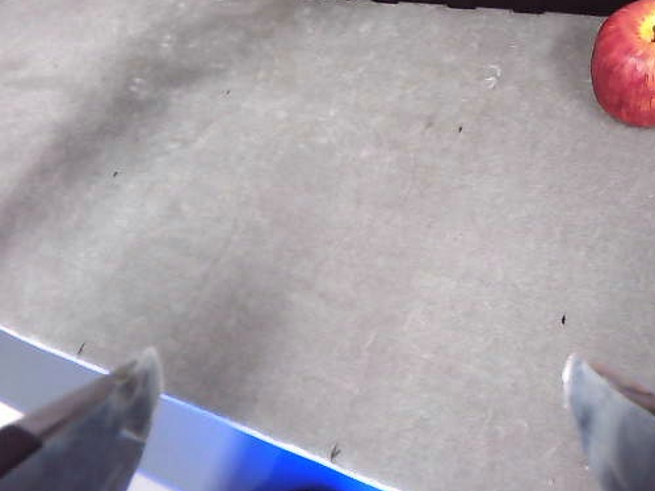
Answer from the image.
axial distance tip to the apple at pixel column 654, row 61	25.2 centimeters
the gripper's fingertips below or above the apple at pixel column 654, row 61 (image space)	Below
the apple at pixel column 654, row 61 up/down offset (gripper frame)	Up 5.3 centimeters
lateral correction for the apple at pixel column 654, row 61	Right 16.9 centimeters
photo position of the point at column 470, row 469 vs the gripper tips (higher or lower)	Lower
